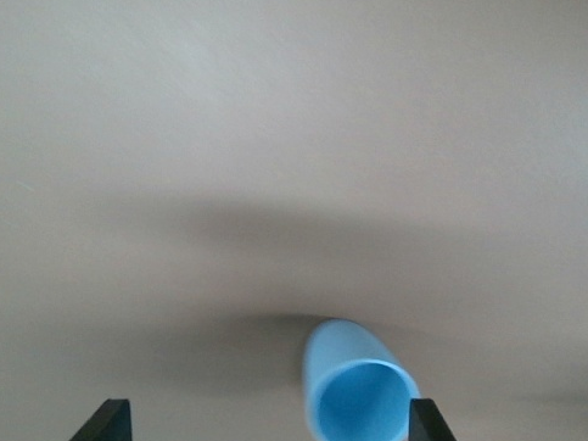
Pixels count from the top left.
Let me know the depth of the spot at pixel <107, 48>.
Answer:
About 36.7 cm.
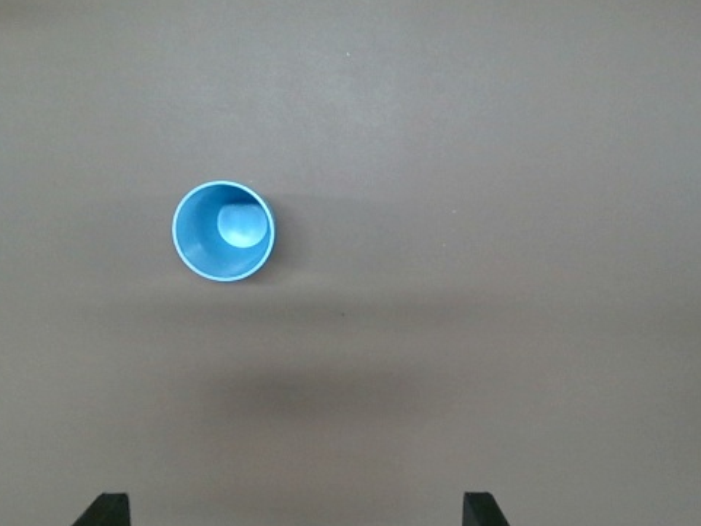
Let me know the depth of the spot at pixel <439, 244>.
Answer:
About 55.3 cm.
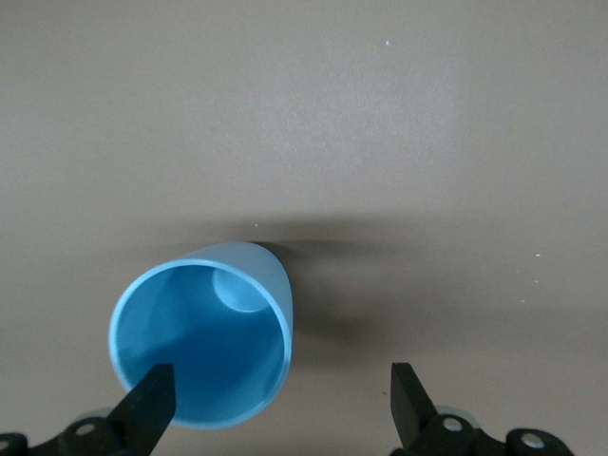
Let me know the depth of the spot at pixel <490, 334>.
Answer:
About 26.6 cm.
